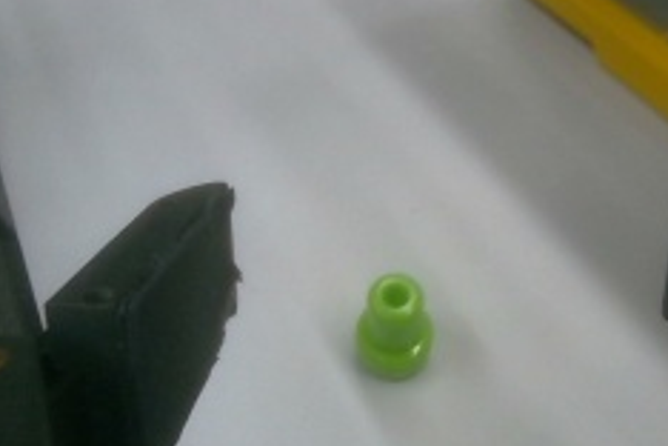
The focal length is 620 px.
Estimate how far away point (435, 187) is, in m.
0.263
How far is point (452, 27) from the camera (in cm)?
33.0
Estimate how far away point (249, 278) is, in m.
0.235
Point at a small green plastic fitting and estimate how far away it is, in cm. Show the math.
Location: (395, 333)
Edge pixels: (358, 327), (432, 327)
Apparent size = 432 - 358 = 74 px
True size: about 2.4 cm
Depth = focal length * true size / apparent size = 620 * 2.4 / 74 = 20.1 cm
